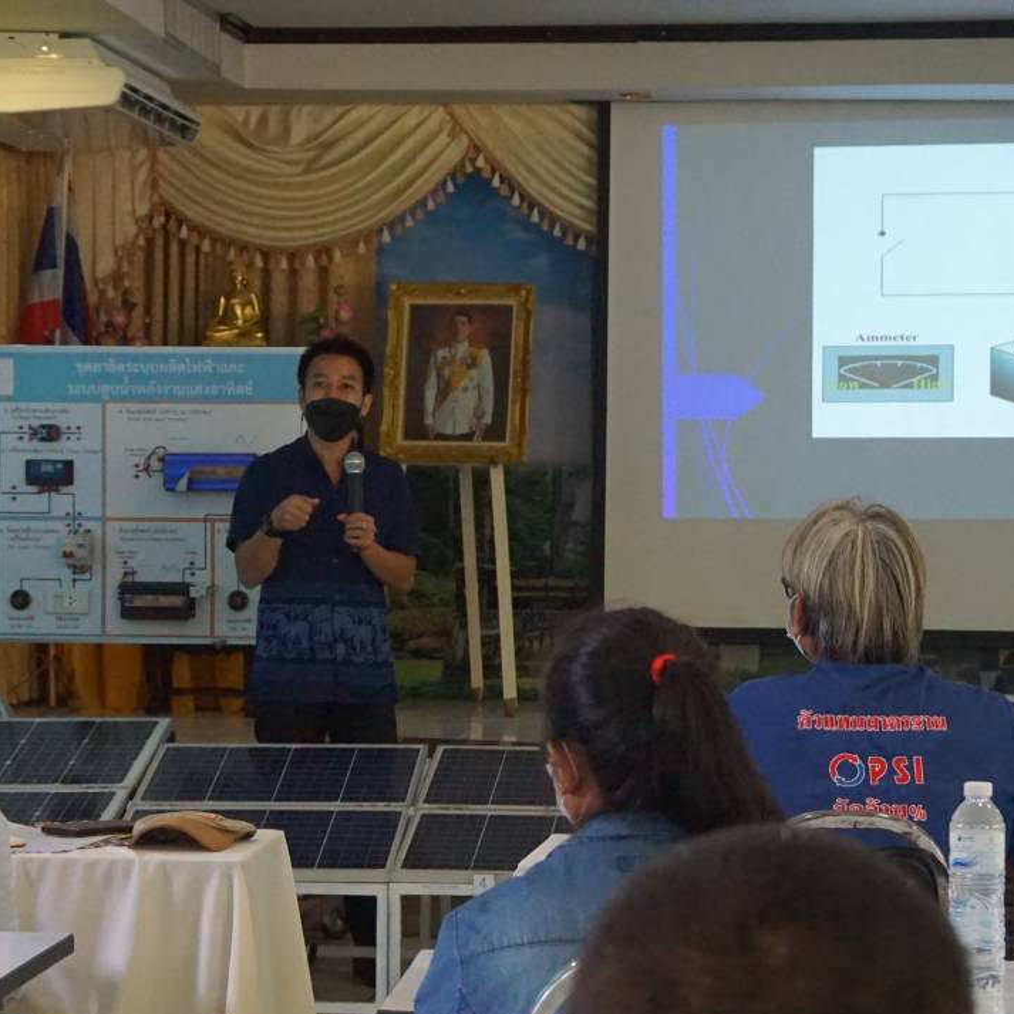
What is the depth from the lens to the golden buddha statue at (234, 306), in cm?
966.4
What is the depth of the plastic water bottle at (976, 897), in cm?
283.4
